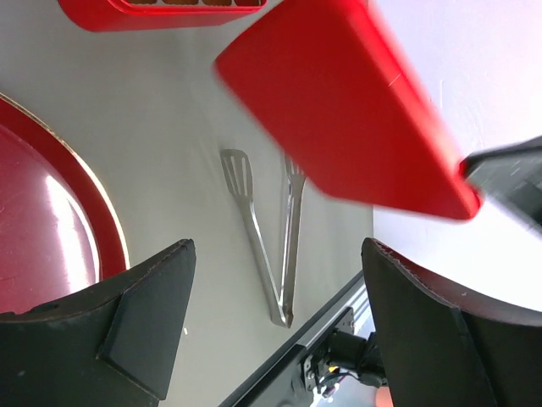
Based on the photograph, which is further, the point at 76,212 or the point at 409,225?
the point at 409,225

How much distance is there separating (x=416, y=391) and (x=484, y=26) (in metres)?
0.742

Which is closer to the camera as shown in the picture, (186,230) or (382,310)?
(382,310)

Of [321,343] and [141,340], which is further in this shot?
[321,343]

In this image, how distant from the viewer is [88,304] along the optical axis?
7.6 centimetres

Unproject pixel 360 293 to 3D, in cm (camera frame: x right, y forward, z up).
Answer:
(19.2, 74.6, -20.2)

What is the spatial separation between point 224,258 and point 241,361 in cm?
14.7

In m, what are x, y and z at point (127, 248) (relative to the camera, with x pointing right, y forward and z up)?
(-0.131, 0.291, -0.039)

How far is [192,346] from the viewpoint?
358mm

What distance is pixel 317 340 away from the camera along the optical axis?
578 millimetres

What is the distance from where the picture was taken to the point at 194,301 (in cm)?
35.7

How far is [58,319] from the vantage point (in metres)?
0.060

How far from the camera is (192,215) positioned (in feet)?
1.139

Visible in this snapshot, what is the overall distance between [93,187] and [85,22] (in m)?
0.123

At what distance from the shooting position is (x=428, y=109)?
0.183m

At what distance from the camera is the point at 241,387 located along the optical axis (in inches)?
17.00

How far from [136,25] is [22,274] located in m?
0.205

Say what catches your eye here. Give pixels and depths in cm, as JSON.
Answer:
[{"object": "lid", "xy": [347, 110], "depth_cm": 21.2}]
